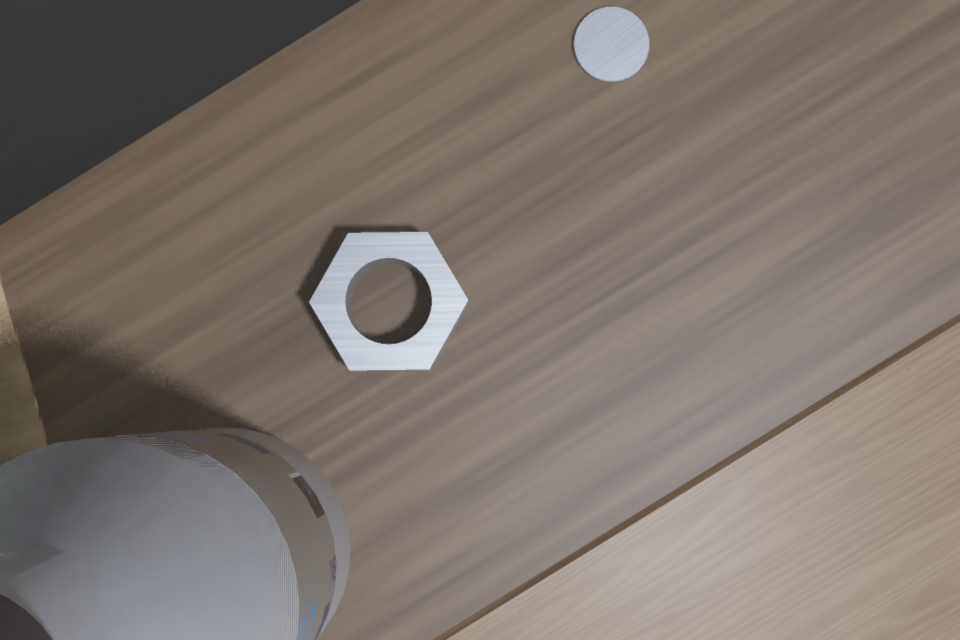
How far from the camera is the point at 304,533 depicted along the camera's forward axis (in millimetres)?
321

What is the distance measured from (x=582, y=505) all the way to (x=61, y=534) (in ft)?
0.629

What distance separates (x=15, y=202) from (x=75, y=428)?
0.056 m

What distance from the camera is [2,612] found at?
0.188 metres

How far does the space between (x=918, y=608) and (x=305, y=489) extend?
2.375 ft

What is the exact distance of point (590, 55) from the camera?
1.350 feet

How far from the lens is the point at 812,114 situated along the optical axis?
41.3 centimetres

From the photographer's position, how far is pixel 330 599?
1.183 ft

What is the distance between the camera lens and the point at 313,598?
31.8 cm

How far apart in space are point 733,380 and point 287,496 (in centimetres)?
13.0

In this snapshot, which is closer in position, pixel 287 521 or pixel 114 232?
pixel 287 521

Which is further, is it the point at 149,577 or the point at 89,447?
the point at 89,447

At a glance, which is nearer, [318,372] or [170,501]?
[170,501]

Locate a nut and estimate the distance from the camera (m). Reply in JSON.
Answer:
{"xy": [367, 258], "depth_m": 0.394}

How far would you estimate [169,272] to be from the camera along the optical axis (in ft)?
1.349

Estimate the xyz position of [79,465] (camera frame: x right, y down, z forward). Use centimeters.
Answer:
(-6.2, 2.2, 26.0)

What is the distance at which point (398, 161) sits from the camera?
412 mm

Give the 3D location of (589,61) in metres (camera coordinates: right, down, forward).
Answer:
(0.027, -0.063, 0.412)
